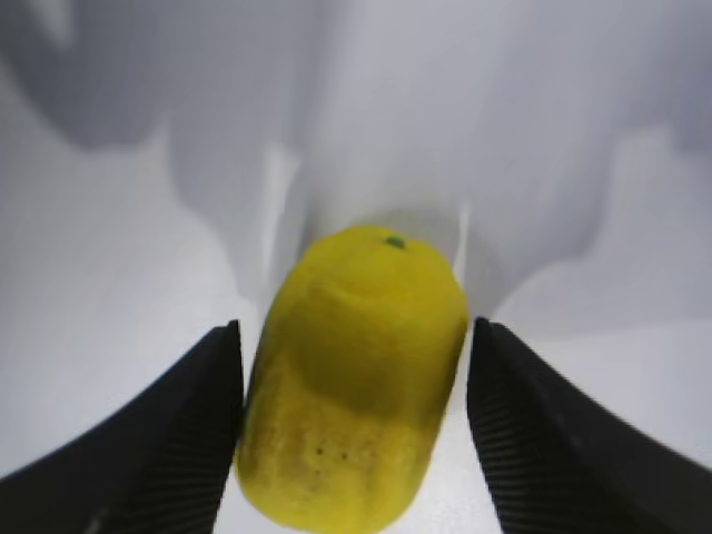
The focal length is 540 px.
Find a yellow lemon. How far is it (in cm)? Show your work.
Position in the image: (350, 379)
Edge pixels: (256, 357), (446, 404)
Span in pixels = √((446 - 256)² + (404 - 357)²) = 196 px
Physical span ≈ 4.1 cm
Depth = focal length × physical span / span in pixels = 540 × 4.1 / 196 = 11.3 cm
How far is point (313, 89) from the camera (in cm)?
13.4
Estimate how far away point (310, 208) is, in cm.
14.0
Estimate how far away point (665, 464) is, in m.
0.070
